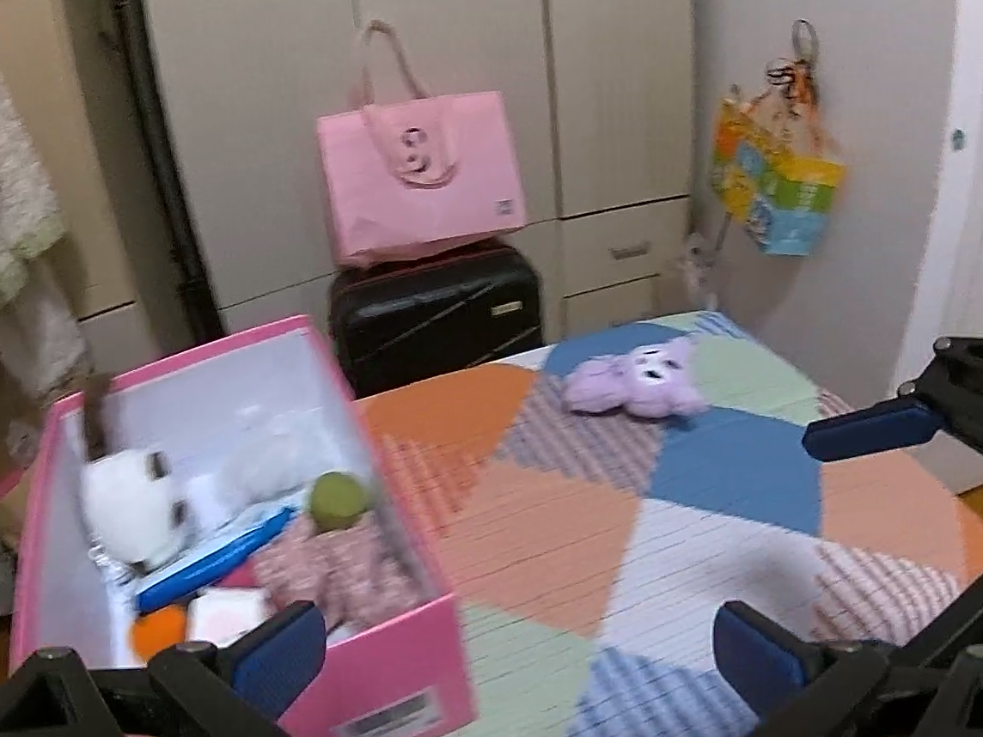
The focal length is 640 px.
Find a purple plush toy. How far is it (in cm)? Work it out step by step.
Location: (651, 380)
Opposite edges: (565, 404), (689, 375)
Apparent size = √((689 − 565)² + (404 − 375)²) = 127 px
Real size ≈ 9.8 cm
Distance from the camera = focal length × real size ÷ apparent size = 640 × 9.8 ÷ 127 = 49.4 cm
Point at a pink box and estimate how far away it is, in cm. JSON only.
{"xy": [188, 403], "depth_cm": 42.6}
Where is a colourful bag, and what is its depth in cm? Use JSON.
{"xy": [775, 167], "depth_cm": 92.4}
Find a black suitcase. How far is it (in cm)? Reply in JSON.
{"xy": [403, 322], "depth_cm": 100.7}
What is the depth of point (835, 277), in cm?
101.1
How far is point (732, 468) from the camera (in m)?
0.446
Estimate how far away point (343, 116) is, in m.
0.917
